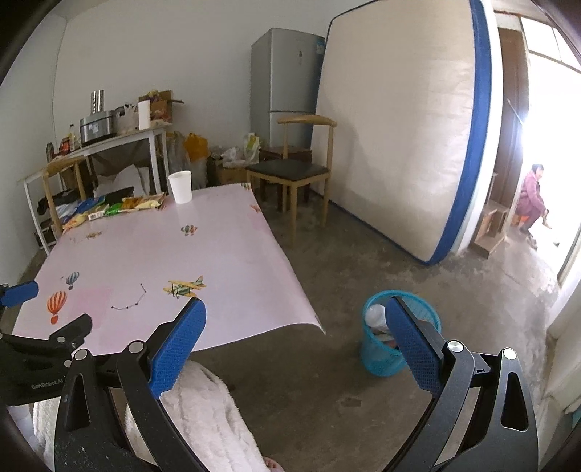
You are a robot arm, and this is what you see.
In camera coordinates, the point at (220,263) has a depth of 35.4 cm.
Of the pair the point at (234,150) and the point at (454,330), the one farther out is the point at (234,150).
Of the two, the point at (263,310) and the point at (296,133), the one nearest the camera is the point at (263,310).
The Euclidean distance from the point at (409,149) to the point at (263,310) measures 121.3 cm.
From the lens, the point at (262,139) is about 204.2 cm away.
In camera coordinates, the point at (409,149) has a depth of 107.8 cm.
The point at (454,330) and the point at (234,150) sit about 196.4 cm from each other.
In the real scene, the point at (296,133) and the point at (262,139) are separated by 34.7 cm, point to point.
